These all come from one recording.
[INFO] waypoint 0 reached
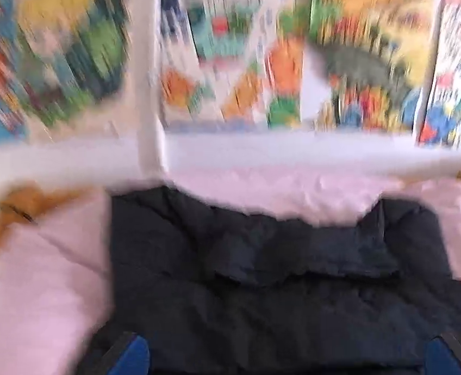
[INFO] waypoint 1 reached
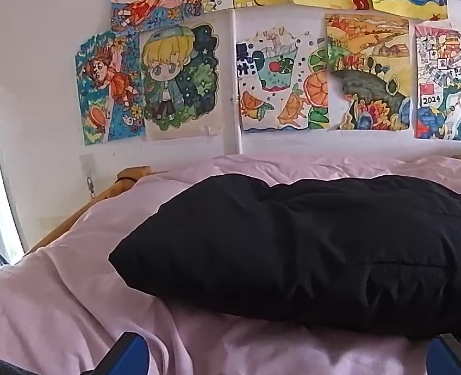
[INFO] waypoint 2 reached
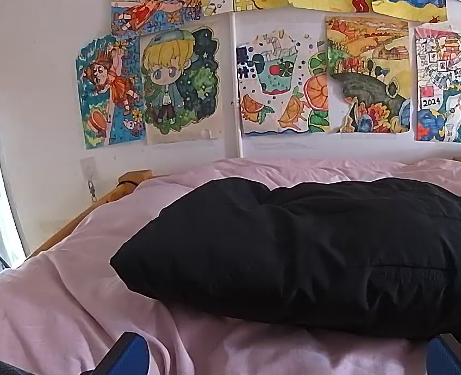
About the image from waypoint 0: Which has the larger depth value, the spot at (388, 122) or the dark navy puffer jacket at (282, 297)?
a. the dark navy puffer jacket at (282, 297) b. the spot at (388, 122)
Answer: b
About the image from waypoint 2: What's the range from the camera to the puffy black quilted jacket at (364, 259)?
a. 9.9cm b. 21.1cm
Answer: b
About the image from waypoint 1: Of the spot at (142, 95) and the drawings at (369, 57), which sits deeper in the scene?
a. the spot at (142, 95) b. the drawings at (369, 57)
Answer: a
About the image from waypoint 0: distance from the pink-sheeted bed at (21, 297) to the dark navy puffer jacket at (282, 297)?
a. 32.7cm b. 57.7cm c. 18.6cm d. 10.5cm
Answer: a
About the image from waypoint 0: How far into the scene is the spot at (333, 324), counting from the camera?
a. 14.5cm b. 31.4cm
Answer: b
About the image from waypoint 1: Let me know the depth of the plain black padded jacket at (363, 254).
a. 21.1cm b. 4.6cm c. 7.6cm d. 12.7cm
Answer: a
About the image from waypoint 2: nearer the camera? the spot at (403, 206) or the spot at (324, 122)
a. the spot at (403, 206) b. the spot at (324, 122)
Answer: a
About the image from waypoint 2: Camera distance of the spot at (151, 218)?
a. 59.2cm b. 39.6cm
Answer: a
